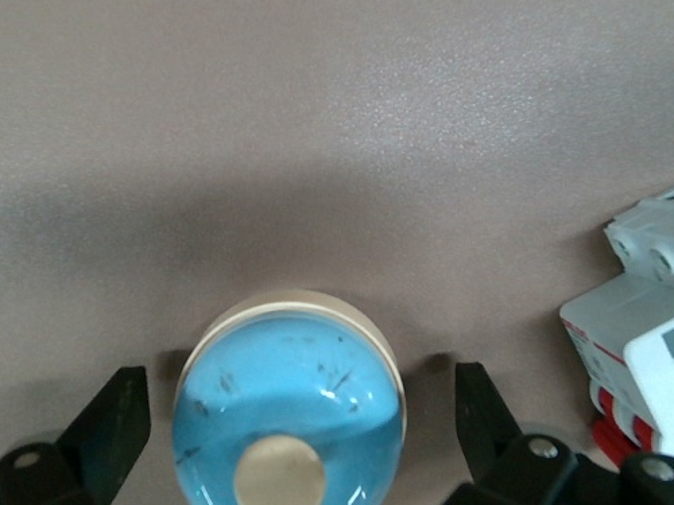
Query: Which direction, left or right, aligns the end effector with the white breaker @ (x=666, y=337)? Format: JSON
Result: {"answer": "right"}
